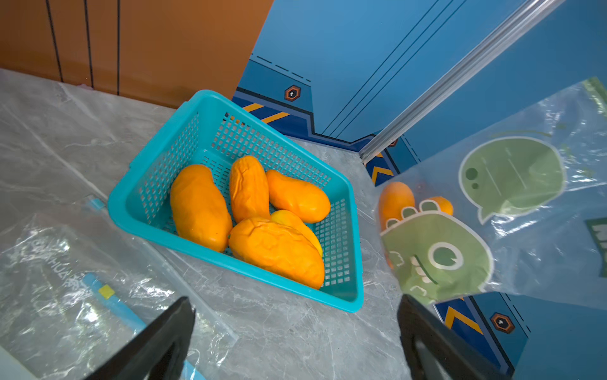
the teal basket span across: 35.5cm
